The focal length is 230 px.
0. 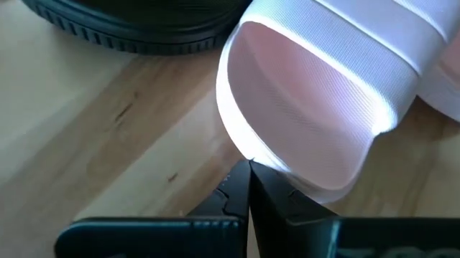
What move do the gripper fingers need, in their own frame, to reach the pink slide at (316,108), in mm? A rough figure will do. 34 millimetres to the right, 25 millimetres up and 20 millimetres forward from the fingertips.
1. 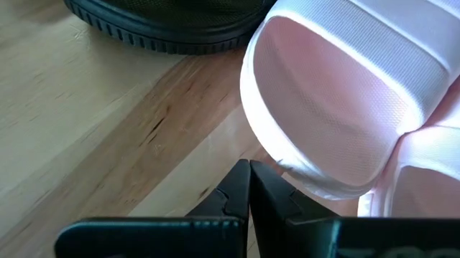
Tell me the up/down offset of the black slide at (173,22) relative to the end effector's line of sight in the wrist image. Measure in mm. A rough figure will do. Around 67 millimetres up, I think.
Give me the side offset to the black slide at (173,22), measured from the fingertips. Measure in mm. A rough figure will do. 39 millimetres to the left to line up with the black slide at (173,22).
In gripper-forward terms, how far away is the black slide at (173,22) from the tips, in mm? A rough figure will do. Something like 28 millimetres.
